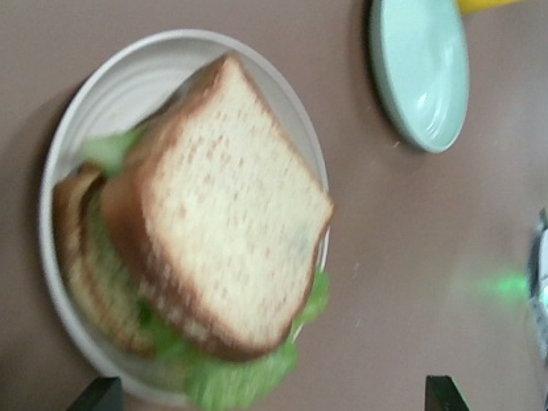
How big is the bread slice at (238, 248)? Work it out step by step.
Physical size ≈ 12.2 cm
Endpoints: (154, 120), (290, 327)
Size in the image = √((290 − 154)² + (327 − 120)²) = 248 px
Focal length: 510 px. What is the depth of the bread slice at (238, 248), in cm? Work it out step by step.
Depth = focal length × physical size / size in the image = 510 × 12.2 / 248 = 25.1 cm
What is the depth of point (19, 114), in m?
0.23
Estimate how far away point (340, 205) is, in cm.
42.8
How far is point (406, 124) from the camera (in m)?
0.48
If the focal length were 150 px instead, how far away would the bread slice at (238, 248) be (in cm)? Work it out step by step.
Depth = focal length × physical size / size in the image = 150 × 12.2 / 248 = 7.4 cm
